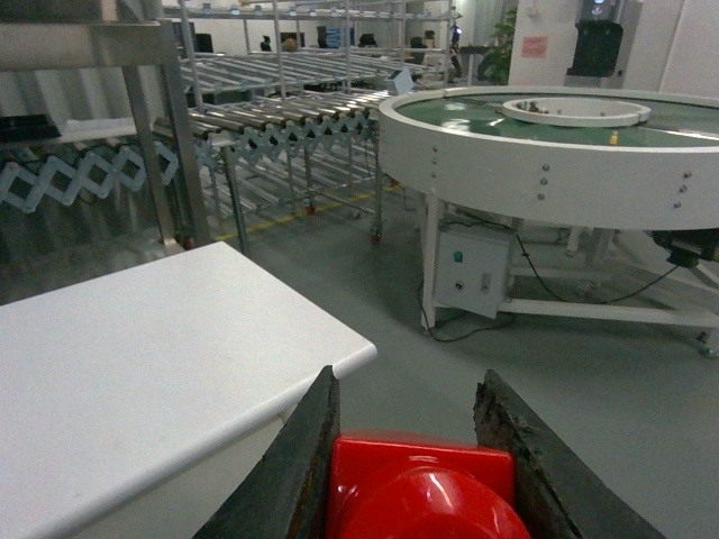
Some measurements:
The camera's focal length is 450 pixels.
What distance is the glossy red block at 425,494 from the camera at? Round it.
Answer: Approximately 0.06 meters.
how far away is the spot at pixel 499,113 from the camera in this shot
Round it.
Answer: Approximately 2.04 meters.
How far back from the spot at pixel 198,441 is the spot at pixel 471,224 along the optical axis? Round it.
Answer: Approximately 1.24 meters.
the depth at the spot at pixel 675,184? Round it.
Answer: Approximately 1.29 meters.
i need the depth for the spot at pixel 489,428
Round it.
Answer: Approximately 0.09 meters.
